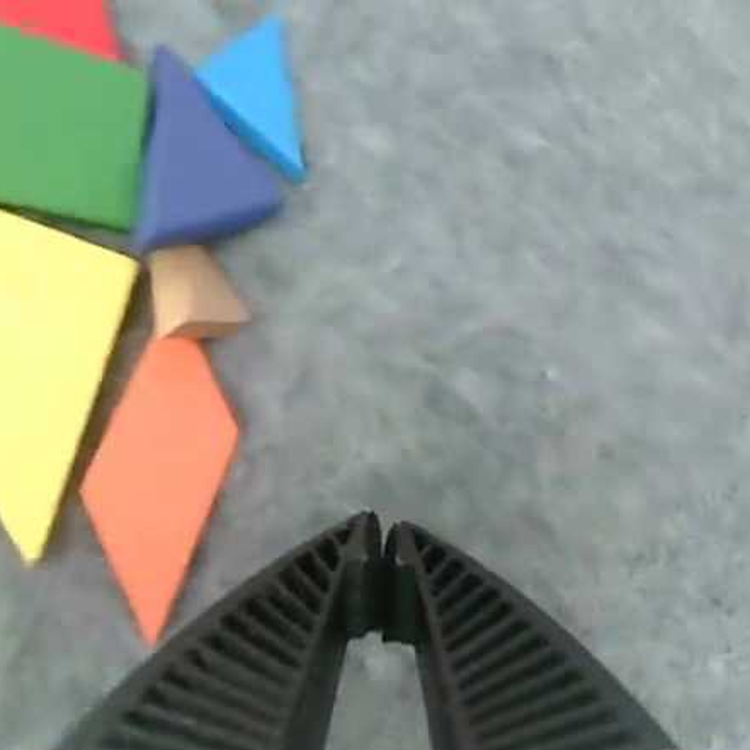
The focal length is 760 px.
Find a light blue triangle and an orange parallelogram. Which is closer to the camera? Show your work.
Light blue triangle: at (259, 96), depth ~ 19.7 cm
Orange parallelogram: at (157, 468), depth ~ 16.4 cm
Compare the depths: 16.4 < 19.7
Answer: orange parallelogram
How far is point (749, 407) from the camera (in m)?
0.270
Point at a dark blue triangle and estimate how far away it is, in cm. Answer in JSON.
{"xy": [201, 170], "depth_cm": 18.3}
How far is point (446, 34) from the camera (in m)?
0.243
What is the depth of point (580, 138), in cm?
26.1
